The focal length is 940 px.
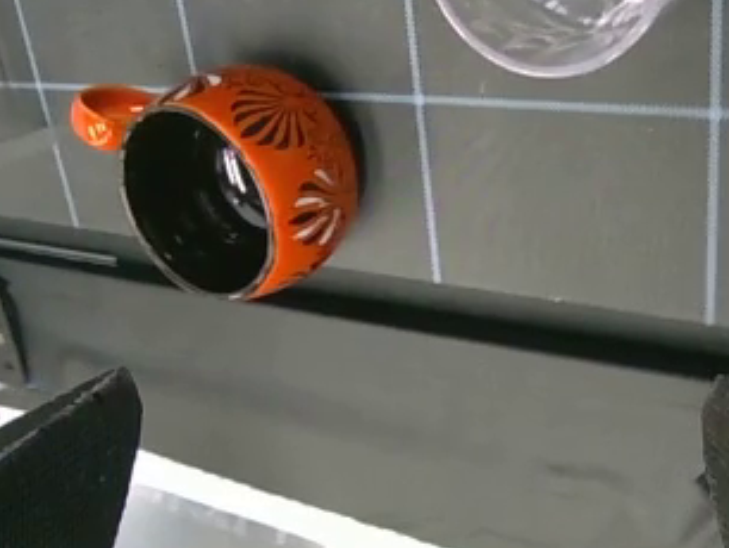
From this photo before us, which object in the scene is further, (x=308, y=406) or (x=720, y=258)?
(x=308, y=406)

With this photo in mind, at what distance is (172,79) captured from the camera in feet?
1.304

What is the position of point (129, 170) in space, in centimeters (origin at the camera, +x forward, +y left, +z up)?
(34.6, 8.5, 3.8)

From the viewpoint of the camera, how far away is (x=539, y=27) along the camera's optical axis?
23.5 centimetres

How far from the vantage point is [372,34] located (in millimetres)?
329

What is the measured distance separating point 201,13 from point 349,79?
0.237ft

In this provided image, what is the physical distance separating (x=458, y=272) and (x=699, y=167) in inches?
4.03

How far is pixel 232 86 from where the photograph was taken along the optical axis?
1.054ft

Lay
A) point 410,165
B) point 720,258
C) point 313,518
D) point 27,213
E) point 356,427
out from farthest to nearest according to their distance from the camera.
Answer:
point 27,213
point 313,518
point 356,427
point 410,165
point 720,258

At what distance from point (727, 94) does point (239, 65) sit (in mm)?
191

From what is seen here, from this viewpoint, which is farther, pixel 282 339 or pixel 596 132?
pixel 282 339

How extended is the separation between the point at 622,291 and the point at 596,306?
0.038ft

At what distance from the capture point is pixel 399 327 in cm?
37.7

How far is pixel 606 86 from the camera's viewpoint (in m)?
0.285

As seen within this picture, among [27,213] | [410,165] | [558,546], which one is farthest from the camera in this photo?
[27,213]

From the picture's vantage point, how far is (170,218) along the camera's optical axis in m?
0.361

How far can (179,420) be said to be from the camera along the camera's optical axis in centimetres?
48.9

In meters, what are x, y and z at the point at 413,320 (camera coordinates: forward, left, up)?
(0.374, -0.020, -0.019)

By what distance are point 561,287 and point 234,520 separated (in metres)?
0.251

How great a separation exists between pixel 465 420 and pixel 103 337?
220 mm

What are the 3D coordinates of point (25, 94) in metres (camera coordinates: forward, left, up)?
(0.460, 0.162, 0.087)

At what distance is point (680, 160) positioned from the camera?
11.07 inches

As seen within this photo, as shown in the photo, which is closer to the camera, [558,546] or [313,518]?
[558,546]
